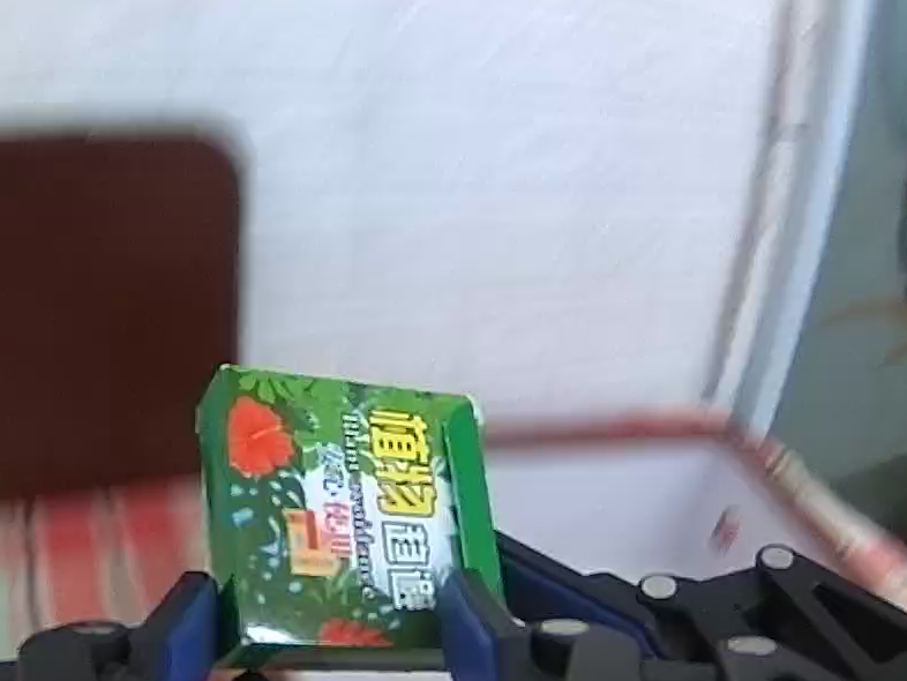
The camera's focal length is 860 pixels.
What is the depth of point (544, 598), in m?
0.18
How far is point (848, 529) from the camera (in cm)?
56.3
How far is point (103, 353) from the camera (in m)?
0.53
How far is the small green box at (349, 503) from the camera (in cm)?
15.9
